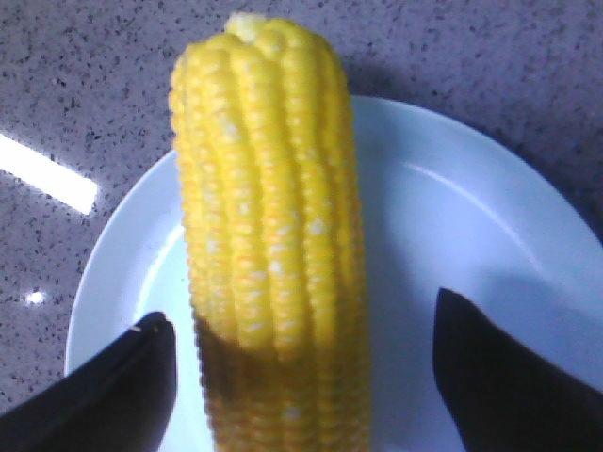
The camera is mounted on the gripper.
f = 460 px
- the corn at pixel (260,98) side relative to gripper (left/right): left
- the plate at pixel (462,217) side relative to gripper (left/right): right
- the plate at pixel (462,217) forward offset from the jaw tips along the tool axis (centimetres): 4.1
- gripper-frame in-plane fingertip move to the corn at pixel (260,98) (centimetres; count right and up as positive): -1.2, 5.8
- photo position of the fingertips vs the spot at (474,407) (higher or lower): higher
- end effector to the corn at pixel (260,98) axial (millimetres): 15
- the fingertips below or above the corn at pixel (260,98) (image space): below
